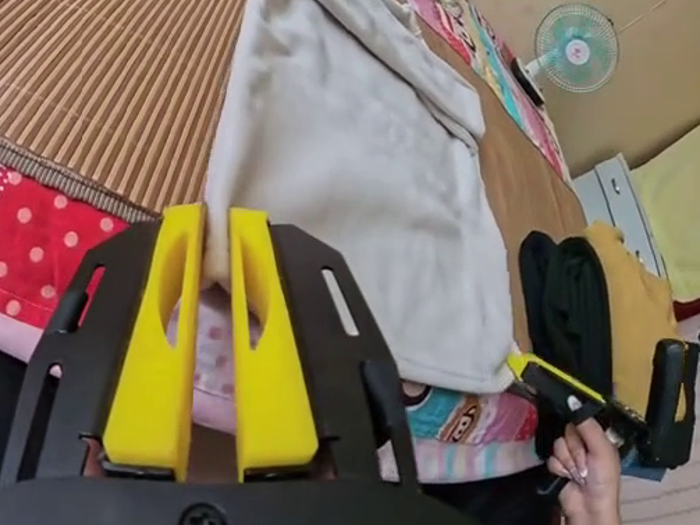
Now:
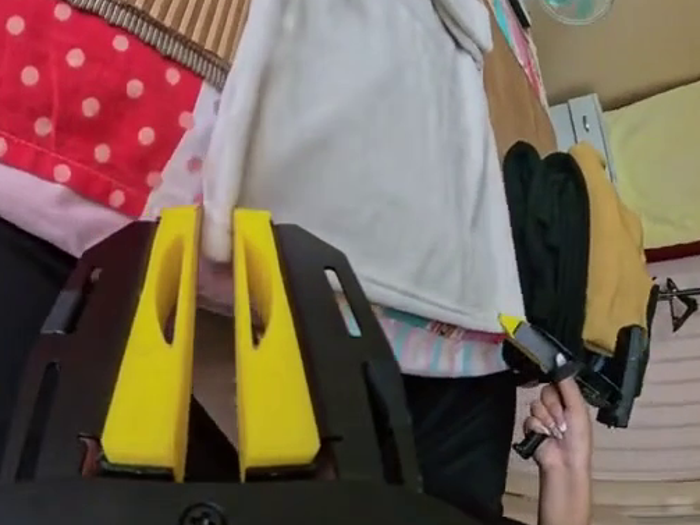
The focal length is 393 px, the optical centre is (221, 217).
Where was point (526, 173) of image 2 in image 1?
[542, 263]
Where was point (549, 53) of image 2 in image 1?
[566, 126]
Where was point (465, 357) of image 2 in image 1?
[488, 457]
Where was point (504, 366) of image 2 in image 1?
[533, 461]
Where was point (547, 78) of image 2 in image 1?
[568, 152]
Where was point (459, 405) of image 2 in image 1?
[487, 507]
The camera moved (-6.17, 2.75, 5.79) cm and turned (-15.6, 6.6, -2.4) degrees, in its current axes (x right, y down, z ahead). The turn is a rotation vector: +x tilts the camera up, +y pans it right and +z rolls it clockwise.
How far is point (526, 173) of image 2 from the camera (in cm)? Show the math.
In image 1: (542, 263)
Lens distortion: too large to triangulate
Estimated depth ≈ 72.1 cm
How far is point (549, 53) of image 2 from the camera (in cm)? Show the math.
In image 1: (566, 126)
Lens distortion: too large to triangulate
Estimated depth ≈ 200.7 cm
